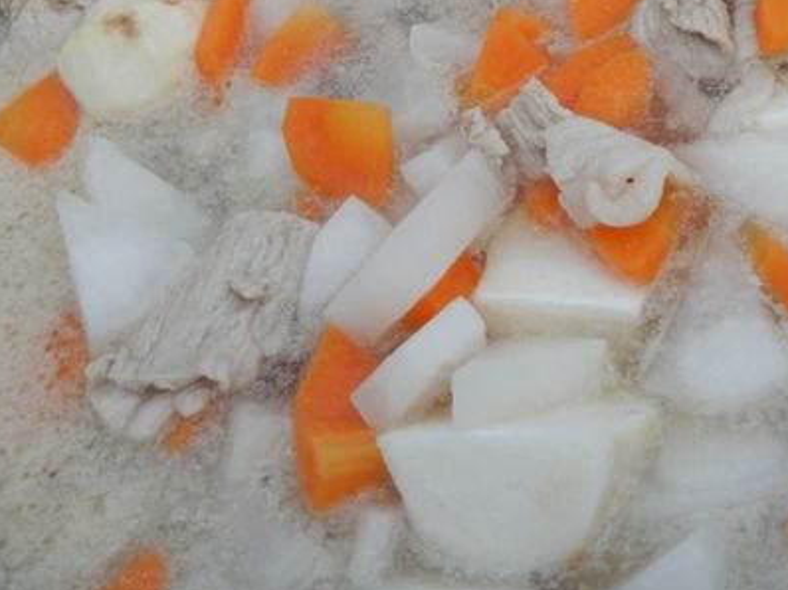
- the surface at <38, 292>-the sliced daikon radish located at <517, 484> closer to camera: the sliced daikon radish located at <517, 484>
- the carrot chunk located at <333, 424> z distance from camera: 532mm
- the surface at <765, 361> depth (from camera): 535mm
